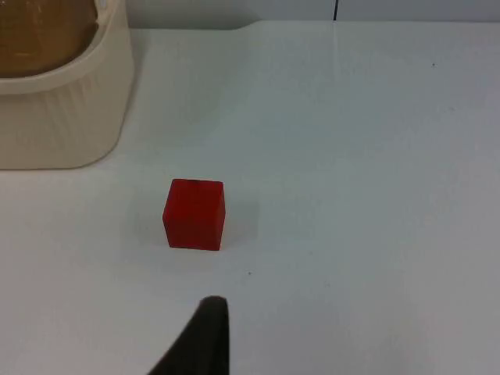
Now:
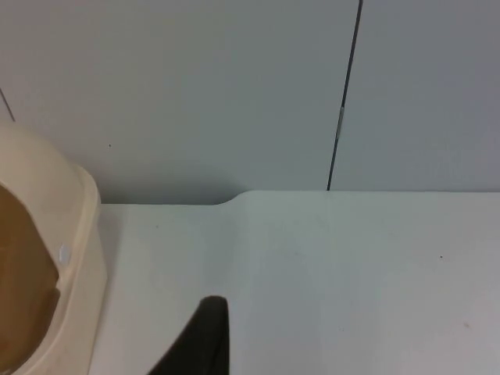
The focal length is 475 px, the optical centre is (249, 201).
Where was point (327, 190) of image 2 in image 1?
[333, 19]
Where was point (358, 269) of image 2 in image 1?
[358, 75]
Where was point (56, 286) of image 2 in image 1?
[96, 21]
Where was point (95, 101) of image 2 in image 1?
out of view
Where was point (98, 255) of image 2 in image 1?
[127, 40]
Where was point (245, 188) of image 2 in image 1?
[259, 19]
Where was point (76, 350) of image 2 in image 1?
[111, 97]
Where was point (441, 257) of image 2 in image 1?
[435, 67]
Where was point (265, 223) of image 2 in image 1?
[276, 44]
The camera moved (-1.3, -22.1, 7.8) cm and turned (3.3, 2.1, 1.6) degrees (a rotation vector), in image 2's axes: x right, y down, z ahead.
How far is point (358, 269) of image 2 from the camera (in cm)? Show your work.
In image 1: (358, 75)
Lens distortion: small
With the camera's turn undone = (358, 75) rotated by (-3.3, -2.1, -1.6) degrees = (335, 102)
Shift in y = 102 - 269 = -167 px
Pixels from centre = 102 - 201 = -99 px
Depth = (focal length * move down - pixels from centre * move ahead) / shift = (475 * (-22.1) - (-99) * 7.8) / (-167) = (-10497.5 - (-772.2)) / (-167) = -9725.3 / (-167) = 58.2 cm
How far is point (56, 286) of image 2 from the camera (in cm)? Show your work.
In image 1: (96, 21)
Lens distortion: small
With the camera's turn undone = (96, 21) rotated by (-3.3, -2.1, -1.6) degrees = (75, 54)
Shift in y = 54 - 286 = -232 px
Pixels from centre = 54 - 201 = -147 px
Depth = (focal length * move down - pixels from centre * move ahead) / shift = (475 * (-22.1) - (-147) * 7.8) / (-232) = (-10497.5 - (-1146.6)) / (-232) = -9350.9 / (-232) = 40.3 cm
